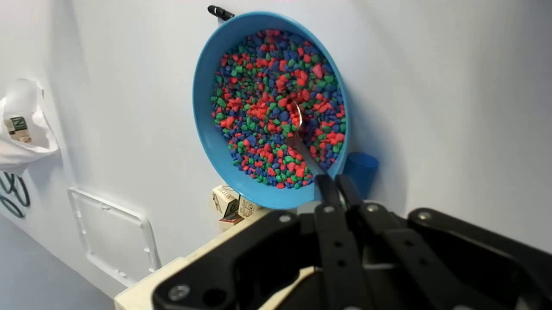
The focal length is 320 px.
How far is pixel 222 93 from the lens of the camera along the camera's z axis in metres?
0.340

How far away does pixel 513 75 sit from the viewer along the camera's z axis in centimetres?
22.3

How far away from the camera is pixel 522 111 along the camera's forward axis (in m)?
0.226

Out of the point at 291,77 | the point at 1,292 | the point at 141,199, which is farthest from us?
the point at 1,292

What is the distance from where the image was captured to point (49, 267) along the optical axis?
40.47 inches

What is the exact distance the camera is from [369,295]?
75 millimetres

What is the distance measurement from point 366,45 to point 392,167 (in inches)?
4.44

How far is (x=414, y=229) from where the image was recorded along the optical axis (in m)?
0.117

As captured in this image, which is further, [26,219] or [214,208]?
[26,219]

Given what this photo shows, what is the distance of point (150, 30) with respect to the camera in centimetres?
44.5

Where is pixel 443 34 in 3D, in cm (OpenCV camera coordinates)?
(12.5, -9.4, 24.0)

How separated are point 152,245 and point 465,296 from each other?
2.128 feet

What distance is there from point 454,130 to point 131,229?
62.6 cm

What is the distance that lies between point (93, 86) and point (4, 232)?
1.072m

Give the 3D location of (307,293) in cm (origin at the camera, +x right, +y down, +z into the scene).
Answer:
(0.8, 3.7, 8.6)

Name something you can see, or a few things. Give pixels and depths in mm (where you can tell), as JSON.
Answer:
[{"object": "metal spoon", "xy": [308, 156]}, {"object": "white bag", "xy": [29, 142], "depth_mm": 792}, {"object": "cereal", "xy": [258, 125], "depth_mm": 329}]

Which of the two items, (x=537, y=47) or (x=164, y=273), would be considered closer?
(x=537, y=47)

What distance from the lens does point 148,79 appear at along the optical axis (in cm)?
48.3
